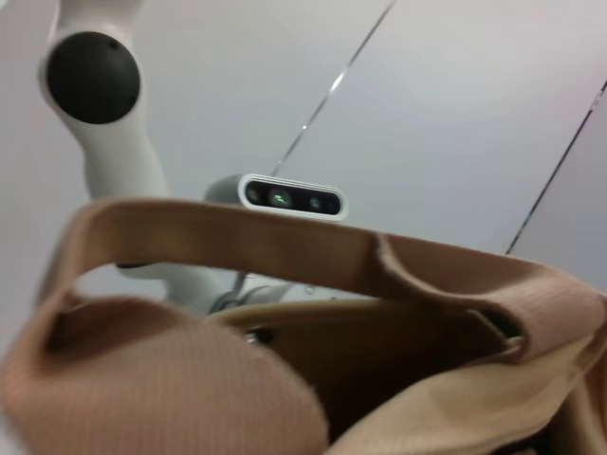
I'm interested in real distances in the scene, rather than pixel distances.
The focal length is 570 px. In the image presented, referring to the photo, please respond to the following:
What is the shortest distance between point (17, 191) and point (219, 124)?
272 mm

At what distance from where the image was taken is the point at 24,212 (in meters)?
0.732

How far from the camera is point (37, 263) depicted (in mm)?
740

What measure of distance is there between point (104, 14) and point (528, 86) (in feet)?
2.515

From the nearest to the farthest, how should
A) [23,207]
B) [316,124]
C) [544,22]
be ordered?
[23,207] < [316,124] < [544,22]

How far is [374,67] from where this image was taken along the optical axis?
882mm

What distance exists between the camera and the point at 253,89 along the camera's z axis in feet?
2.696

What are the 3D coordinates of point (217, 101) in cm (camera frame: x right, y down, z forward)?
(-12.9, -17.8, 80.6)

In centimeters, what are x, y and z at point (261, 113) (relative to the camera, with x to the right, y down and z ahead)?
(-7.0, -16.6, 82.7)

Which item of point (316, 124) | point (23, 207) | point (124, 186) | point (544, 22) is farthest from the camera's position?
point (544, 22)

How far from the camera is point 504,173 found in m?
0.964

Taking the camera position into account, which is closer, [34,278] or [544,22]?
[34,278]

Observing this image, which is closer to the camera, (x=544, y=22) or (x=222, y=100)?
(x=222, y=100)

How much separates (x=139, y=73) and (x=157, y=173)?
74 mm

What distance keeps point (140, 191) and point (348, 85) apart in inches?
20.61

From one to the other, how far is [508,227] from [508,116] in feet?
0.607

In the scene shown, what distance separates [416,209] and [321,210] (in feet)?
1.857

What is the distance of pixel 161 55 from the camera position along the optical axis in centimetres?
77.9

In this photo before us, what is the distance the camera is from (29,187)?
733 mm

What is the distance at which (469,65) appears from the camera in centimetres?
93.6

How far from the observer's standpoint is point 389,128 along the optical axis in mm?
894

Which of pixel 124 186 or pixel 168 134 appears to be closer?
pixel 124 186

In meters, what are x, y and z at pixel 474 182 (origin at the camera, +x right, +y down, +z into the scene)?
(0.270, -0.076, 0.946)
